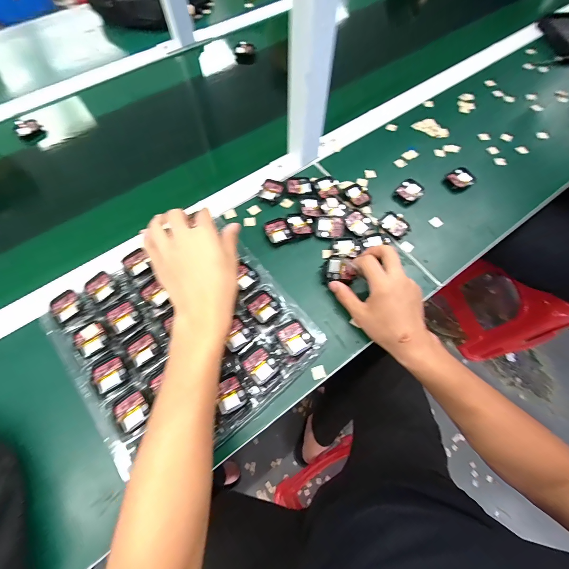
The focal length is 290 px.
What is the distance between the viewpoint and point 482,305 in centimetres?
123.2

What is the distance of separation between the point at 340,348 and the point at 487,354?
3.332 feet

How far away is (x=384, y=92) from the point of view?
38.98 inches

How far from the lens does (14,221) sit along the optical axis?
1.022 metres

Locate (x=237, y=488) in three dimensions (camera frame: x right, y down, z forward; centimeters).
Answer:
(-14.8, 63.8, 90.5)

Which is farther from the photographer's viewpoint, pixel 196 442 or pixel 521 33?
pixel 521 33

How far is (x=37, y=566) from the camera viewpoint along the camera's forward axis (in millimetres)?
295

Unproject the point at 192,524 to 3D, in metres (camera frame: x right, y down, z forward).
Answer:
(-0.075, 0.196, 0.236)

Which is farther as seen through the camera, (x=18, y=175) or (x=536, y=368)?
(x=536, y=368)

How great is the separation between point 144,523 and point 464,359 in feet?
4.069

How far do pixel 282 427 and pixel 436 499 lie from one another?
2.192 feet

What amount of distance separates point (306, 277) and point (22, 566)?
439mm

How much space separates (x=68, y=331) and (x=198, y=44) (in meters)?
0.692

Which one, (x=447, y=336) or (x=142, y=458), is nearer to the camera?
(x=142, y=458)

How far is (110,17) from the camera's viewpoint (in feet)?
2.359

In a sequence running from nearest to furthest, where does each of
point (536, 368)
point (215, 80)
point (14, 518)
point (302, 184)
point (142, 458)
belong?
point (142, 458), point (14, 518), point (302, 184), point (215, 80), point (536, 368)

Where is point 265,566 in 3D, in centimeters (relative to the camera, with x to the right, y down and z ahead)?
(-3.0, 43.5, 44.6)

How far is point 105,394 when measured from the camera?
33.8 cm

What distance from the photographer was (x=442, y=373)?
35.5cm

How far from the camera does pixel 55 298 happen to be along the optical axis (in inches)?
14.97

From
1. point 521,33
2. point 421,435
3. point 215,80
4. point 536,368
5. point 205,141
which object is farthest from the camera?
point 536,368

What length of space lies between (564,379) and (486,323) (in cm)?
41.0

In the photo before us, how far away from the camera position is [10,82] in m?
0.742
